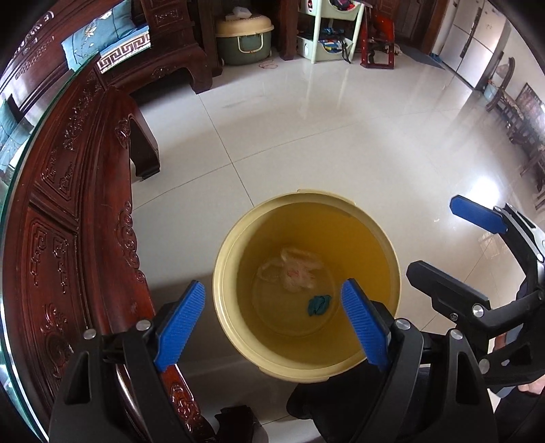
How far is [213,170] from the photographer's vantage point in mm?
667

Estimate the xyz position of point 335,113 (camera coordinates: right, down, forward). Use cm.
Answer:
(27.0, -49.7, 79.3)

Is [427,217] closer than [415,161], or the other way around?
[427,217]

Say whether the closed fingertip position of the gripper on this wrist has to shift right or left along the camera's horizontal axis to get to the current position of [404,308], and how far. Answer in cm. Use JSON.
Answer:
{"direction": "right", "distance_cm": 39.5}

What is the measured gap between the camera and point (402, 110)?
0.857 metres

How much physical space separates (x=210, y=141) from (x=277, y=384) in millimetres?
823

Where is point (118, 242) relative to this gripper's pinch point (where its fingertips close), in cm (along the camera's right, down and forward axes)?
(-23.1, -1.3, 11.9)

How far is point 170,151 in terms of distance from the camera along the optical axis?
70.3cm

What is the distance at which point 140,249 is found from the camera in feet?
1.846

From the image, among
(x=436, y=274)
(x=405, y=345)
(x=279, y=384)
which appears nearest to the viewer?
(x=405, y=345)

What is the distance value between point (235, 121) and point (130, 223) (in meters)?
0.630

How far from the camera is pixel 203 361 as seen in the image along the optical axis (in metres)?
0.457

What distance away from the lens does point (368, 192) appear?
2.123 ft

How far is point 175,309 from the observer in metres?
0.083

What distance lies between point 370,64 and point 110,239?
1681mm

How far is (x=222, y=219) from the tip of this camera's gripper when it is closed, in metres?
0.498

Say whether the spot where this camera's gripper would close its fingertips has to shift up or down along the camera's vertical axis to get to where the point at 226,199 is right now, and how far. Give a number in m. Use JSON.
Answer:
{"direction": "up", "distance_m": 0.120}

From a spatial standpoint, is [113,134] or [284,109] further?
[284,109]

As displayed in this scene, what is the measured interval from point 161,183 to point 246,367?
64.0 cm

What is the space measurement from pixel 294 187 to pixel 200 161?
345mm

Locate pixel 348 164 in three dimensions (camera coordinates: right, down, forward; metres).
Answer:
(0.267, -0.223, 0.687)

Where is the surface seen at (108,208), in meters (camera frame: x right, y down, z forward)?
(-0.261, -0.031, 0.255)

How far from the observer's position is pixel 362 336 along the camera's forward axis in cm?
8.1

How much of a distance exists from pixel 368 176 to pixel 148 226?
0.764 metres

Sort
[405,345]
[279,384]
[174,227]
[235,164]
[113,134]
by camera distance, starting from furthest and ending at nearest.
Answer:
[235,164], [174,227], [279,384], [113,134], [405,345]

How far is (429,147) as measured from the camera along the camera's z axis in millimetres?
761

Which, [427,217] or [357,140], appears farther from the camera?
[357,140]
